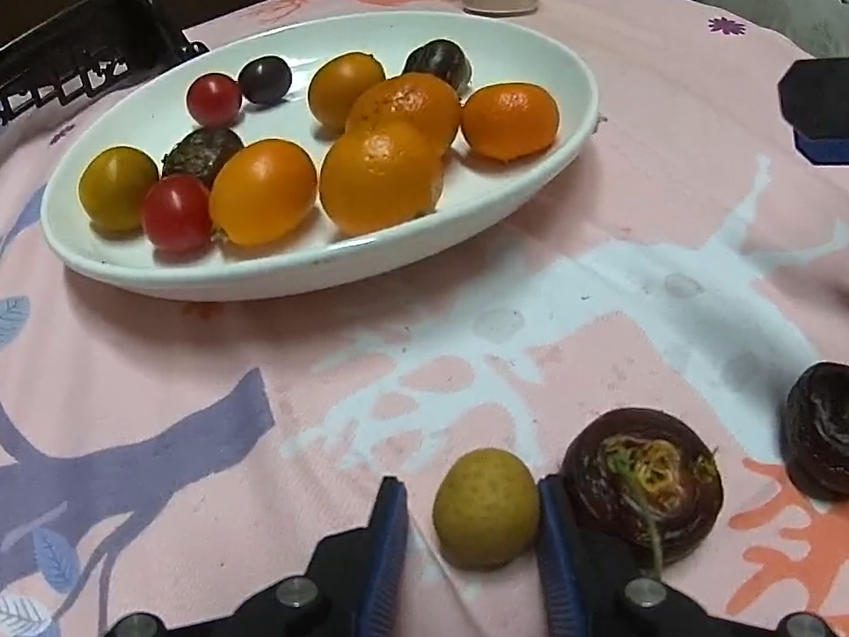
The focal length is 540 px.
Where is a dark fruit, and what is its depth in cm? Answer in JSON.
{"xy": [846, 428], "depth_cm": 11.5}
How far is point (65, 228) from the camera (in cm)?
16.7
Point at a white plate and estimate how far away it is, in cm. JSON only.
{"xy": [318, 257], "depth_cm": 13.4}
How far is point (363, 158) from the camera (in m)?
0.15
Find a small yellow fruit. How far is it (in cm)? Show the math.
Location: (485, 503)
Edge pixels: (433, 509), (539, 509)
Apparent span = 539 - 433 = 106 px
True span: about 2.3 cm
Depth = focal length * true span / apparent span = 540 * 2.3 / 106 = 11.7 cm
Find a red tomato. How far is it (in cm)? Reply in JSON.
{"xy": [177, 222], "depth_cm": 16.6}
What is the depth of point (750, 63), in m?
0.30
